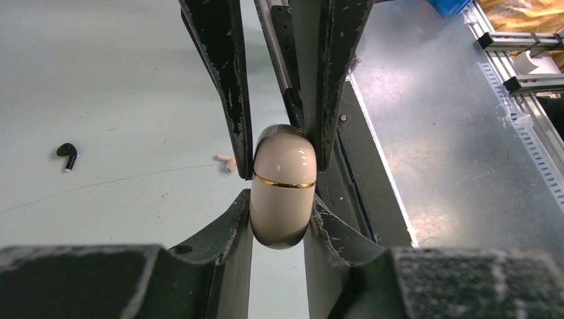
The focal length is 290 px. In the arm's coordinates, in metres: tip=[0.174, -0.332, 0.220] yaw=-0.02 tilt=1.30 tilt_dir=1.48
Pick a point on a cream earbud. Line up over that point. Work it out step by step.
Cream earbud: pixel (282, 184)
Where the gripper would land: (281, 196)
Offset right in the image ≈ -0.014 m
Offset up in the image ≈ -0.013 m (measured in the arm's xy plane; from this camera angle, the point appears above the landing spot)
Image right, in the arm's axes = (cos(yaw), sin(yaw)) = (cos(-0.02), sin(-0.02)) = (1.000, -0.020)
Image up, in the arm's axes = (-sin(yaw), cos(yaw)) = (0.020, 1.000)
Move = offset right × image right + offset up × image up = -0.014 × (1.000, -0.020) + (-0.013) × (0.020, 1.000) = (-0.014, -0.013) m
New position = tip + move = (0.174, -0.332) + (-0.014, -0.013) = (0.160, -0.345) m
Length of the move = √((-0.014)² + (-0.013)²) = 0.019 m
Already lined up (within 0.02 m)? 0.019 < 0.02, so yes
